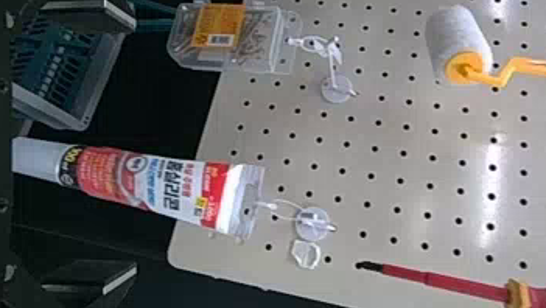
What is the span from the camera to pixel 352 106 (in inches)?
14.29

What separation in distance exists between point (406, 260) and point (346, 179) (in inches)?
3.73

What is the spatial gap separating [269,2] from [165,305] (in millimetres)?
397

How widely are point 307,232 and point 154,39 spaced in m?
0.357

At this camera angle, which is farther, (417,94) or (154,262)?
(154,262)

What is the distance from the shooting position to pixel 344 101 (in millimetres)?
366

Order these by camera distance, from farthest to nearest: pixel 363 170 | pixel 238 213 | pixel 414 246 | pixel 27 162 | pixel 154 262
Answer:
pixel 154 262 > pixel 363 170 > pixel 414 246 > pixel 27 162 > pixel 238 213

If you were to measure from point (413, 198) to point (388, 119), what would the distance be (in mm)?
87

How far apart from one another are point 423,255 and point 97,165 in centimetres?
29.2

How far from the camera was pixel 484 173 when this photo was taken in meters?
0.321

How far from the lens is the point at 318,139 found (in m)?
0.362

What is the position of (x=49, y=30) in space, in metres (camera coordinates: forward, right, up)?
(0.426, -0.274, 0.152)

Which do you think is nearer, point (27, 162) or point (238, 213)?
point (238, 213)

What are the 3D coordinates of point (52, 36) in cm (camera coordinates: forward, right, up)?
(41.9, -26.6, 14.2)

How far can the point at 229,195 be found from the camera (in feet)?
0.834

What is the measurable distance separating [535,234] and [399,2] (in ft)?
0.948

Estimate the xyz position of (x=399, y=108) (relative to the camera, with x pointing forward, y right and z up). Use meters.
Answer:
(0.354, 0.136, 0.049)

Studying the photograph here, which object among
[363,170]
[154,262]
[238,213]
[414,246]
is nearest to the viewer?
[238,213]

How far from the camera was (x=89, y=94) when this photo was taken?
37.5 cm

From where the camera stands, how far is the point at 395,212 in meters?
0.330

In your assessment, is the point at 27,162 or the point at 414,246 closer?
the point at 27,162

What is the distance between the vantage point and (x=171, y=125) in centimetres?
45.2

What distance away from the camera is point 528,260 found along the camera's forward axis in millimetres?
295
